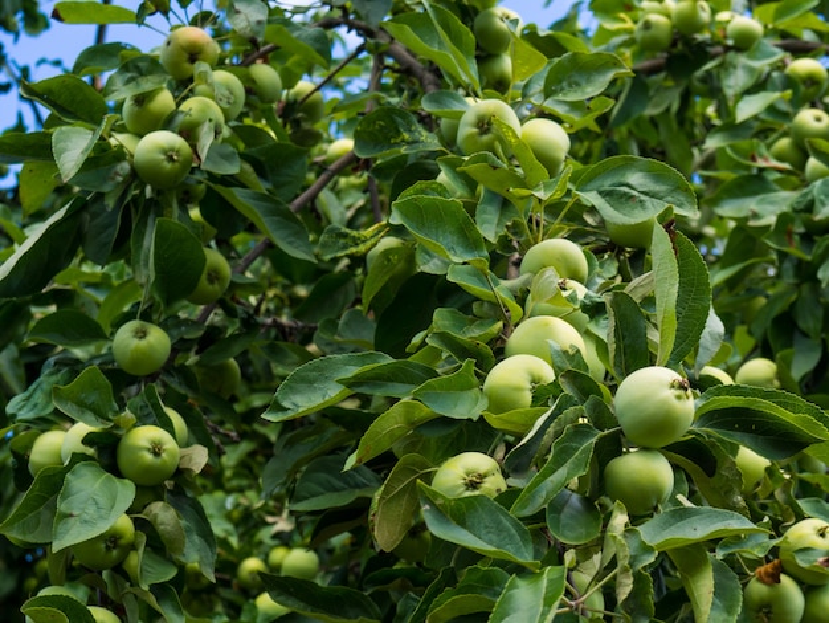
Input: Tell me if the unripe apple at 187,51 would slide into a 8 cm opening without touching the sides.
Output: Yes.
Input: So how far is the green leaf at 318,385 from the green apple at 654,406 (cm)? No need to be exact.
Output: ~23 cm.
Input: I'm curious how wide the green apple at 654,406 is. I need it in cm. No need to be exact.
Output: ~5 cm.
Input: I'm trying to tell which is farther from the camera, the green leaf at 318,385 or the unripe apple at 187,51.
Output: The unripe apple.
